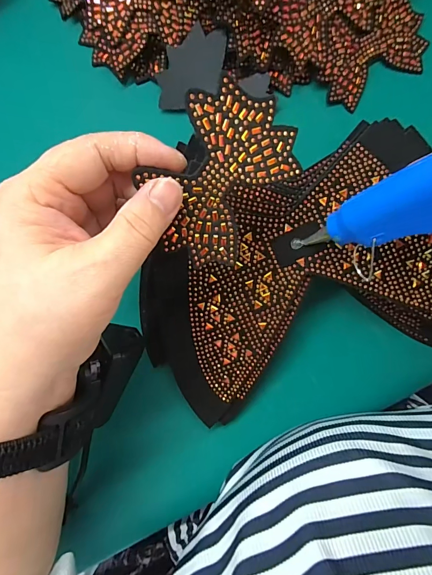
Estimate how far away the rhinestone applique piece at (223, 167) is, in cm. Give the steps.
Edge pixels: (271, 98), (168, 249)
Actual size ≈ 8.6 cm
Apparent size = √((271 − 168)² + (249 − 98)²) = 183 px
Focal length ≈ 340 px
Distance from the camera = focal length × actual size / apparent size = 340 × 8.6 / 183 = 16.0 cm
